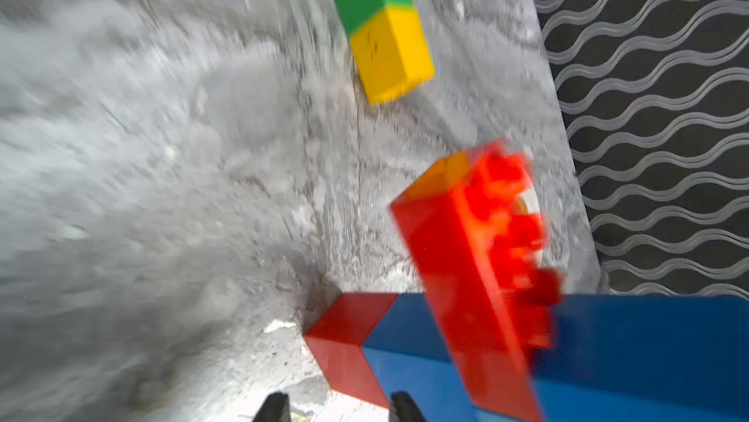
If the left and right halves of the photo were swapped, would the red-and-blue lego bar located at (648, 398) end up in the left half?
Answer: yes
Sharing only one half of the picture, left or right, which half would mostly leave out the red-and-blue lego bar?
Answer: left
